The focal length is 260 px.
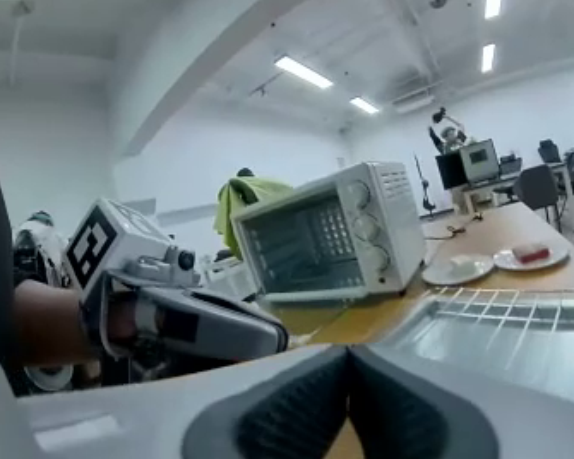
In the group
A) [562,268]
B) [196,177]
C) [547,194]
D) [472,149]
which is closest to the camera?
[562,268]

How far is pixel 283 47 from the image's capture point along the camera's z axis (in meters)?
3.175

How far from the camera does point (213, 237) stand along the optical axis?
3539 millimetres

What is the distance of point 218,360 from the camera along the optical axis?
0.180 m

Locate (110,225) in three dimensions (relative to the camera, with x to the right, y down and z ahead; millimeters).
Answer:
(-132, -2, 184)

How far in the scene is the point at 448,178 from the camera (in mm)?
2762

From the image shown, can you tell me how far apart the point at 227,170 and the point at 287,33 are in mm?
2053

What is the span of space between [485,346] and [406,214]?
13.49 inches

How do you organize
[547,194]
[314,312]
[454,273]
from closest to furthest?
[454,273], [314,312], [547,194]

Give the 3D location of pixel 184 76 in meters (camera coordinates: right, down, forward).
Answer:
(-0.787, -1.088, 1.719)

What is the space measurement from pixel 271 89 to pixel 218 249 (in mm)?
2703

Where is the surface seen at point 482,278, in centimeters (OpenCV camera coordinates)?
(36.4, 9.8, 39.5)

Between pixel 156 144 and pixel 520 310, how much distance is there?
11.871 ft

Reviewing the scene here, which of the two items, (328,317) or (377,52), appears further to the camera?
(377,52)

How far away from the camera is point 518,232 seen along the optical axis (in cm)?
52.5

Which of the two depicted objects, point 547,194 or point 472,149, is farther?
point 472,149

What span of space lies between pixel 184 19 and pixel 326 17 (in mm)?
2055

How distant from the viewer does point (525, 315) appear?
9.67 inches

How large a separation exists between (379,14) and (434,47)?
1.530m

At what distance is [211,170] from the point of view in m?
3.594

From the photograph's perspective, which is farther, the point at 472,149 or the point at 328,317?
the point at 472,149

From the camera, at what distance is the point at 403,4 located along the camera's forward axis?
8.124 ft

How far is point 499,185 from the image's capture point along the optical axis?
2181 millimetres
